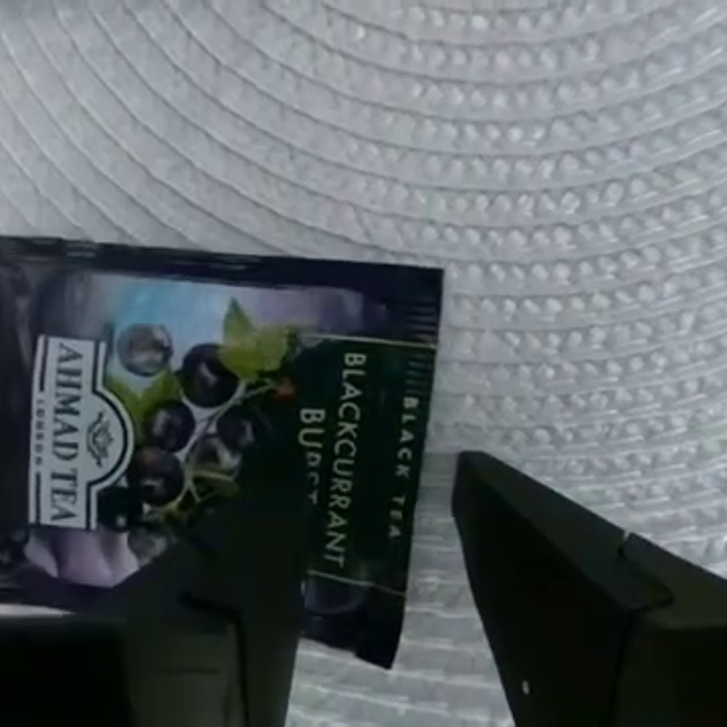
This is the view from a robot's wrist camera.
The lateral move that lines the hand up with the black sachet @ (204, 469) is 0.03 m to the left.
